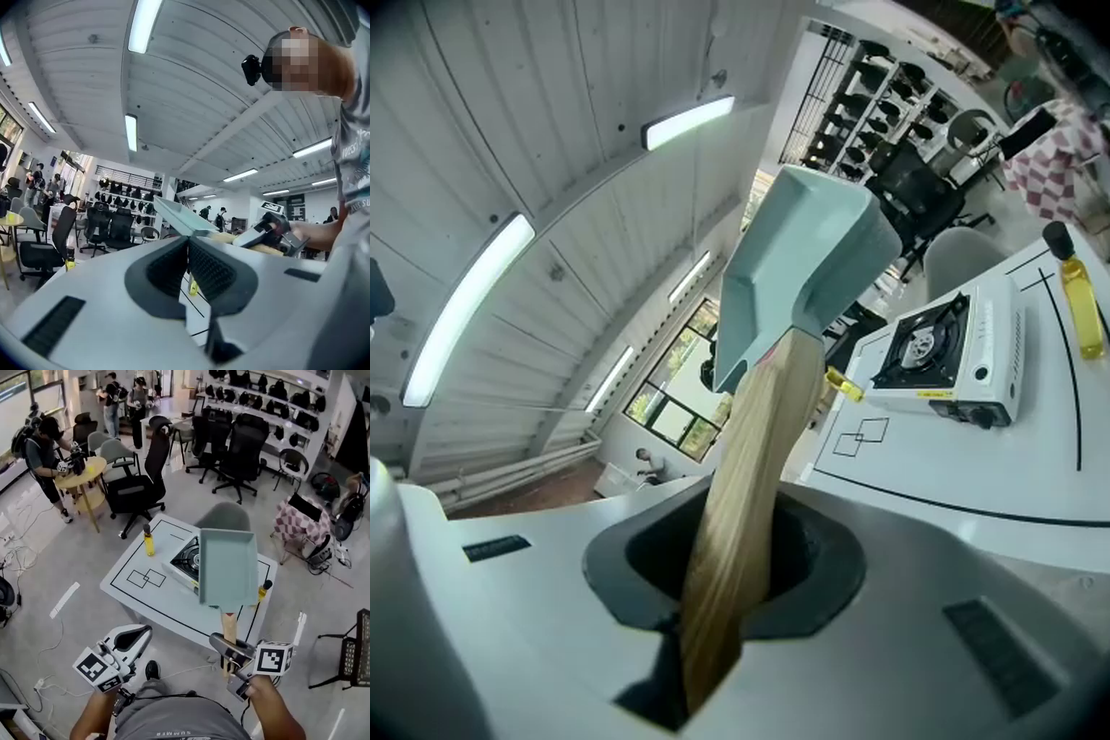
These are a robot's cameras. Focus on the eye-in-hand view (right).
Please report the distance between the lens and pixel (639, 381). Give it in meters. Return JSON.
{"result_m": 4.41}
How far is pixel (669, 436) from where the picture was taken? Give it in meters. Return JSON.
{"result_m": 4.47}
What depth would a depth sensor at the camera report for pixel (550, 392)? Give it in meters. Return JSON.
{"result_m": 2.32}
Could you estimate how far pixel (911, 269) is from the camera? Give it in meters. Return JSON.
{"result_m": 2.08}
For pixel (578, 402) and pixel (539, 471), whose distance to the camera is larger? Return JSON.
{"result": "pixel (578, 402)"}
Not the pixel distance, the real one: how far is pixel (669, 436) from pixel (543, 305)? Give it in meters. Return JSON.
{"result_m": 3.55}
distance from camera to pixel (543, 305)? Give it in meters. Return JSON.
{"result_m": 1.56}
